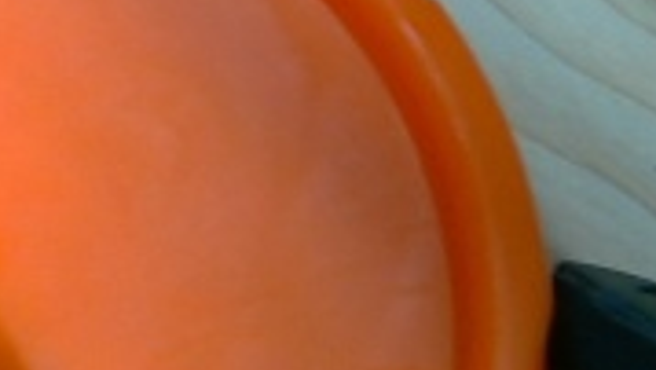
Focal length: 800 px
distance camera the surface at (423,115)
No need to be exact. About 4 in from the camera.
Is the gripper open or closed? Can't tell from this view
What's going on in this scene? A smooth orange object with a raised, curved rim fills most of this blurry close-up. Behind it is a pale surface with wavy, wood-like lines. Something dark pokes in at the lower right.
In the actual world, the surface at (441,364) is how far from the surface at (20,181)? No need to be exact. Roughly 2 in in a straight line.
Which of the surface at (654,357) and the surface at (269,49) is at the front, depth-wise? It looks like the surface at (654,357) is nearer.
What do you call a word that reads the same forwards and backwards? A palindrome
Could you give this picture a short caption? Close-up of an orange rimmed object
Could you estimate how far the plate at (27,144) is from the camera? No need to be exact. It's 4 in away.
